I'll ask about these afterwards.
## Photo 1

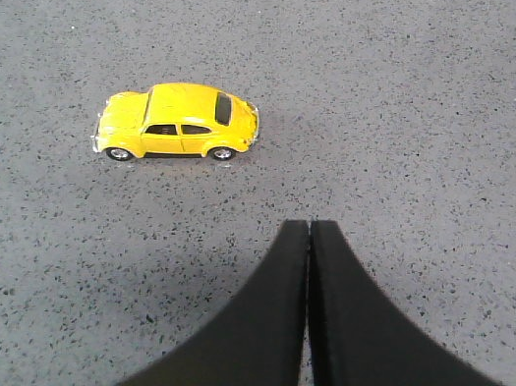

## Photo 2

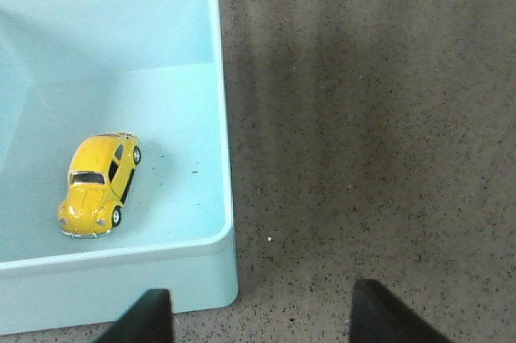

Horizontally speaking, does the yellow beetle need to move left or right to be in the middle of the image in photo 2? Right.
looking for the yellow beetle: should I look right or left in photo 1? Left.
